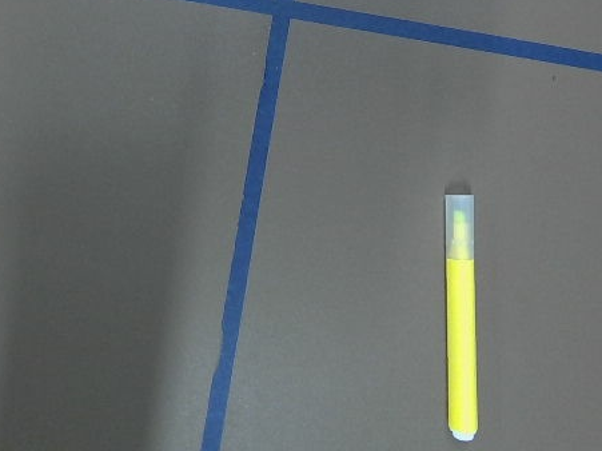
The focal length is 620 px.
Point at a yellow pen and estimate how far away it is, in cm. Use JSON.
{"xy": [461, 318], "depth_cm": 34.5}
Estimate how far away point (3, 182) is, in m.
0.336
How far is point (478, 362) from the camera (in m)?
0.350
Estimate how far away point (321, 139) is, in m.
0.348
